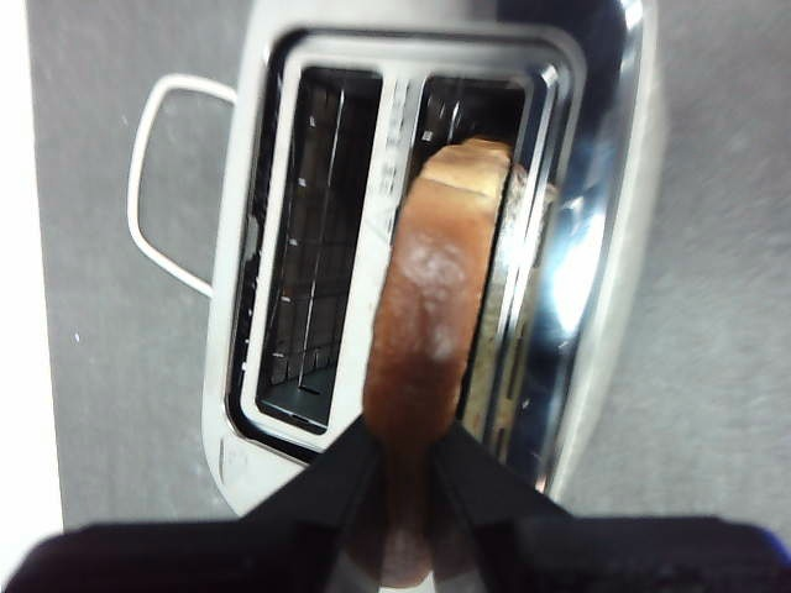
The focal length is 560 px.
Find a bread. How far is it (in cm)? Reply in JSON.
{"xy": [429, 303], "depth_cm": 9.4}
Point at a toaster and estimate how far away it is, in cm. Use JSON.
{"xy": [355, 89], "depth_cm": 23.0}
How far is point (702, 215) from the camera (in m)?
0.32
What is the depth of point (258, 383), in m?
0.24
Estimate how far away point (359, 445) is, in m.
0.10
